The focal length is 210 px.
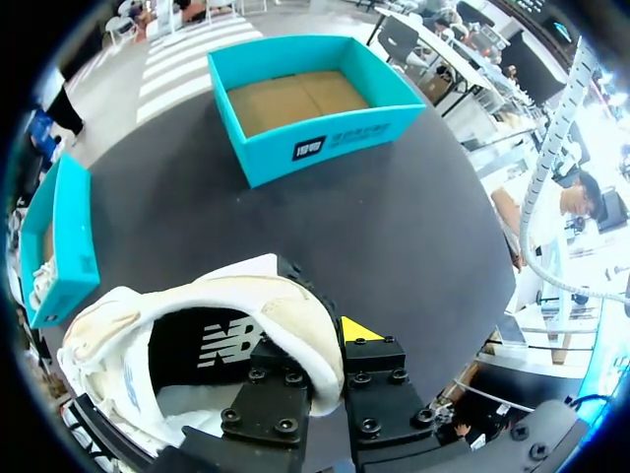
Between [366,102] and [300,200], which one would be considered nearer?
[300,200]

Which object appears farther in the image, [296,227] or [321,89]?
[321,89]

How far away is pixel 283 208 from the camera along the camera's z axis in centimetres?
36.1

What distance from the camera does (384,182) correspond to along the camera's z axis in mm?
428

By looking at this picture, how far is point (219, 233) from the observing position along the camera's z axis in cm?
32.4

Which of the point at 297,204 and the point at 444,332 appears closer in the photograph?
the point at 297,204

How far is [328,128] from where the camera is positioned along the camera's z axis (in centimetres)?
28.3

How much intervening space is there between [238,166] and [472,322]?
2.239 ft

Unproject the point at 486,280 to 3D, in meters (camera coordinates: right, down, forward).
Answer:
(0.474, 0.114, 0.484)

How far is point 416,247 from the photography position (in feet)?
1.39

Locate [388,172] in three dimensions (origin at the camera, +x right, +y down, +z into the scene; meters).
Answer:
(0.134, -0.156, 0.437)

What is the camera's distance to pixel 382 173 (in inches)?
16.98

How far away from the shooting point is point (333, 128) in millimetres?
289

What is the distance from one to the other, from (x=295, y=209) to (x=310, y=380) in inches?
12.68

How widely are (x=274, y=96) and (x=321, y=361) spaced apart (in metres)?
0.52

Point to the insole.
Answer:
(211, 344)

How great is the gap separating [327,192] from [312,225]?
0.07 metres

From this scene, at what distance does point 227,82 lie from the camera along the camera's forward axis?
336mm
